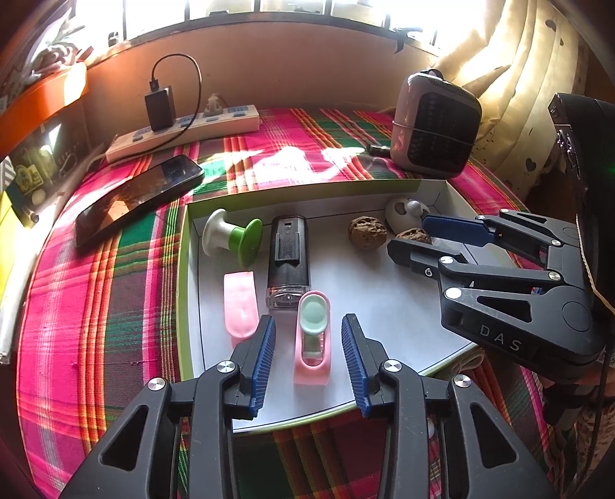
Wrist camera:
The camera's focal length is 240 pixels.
From the point at (318, 62), how far is the pink cap at (240, 303), in metres? Roughly is fine. Looks like 0.49 metres.
Estimate the distance from the camera to the point at (193, 251). Give it in metres. Roughly is fine. That's 0.15 metres.
Could you tell me how far apart the point at (452, 324) and the point at (187, 208) really are, in metres? Roughly is fine. Around 0.17 metres, point to point.
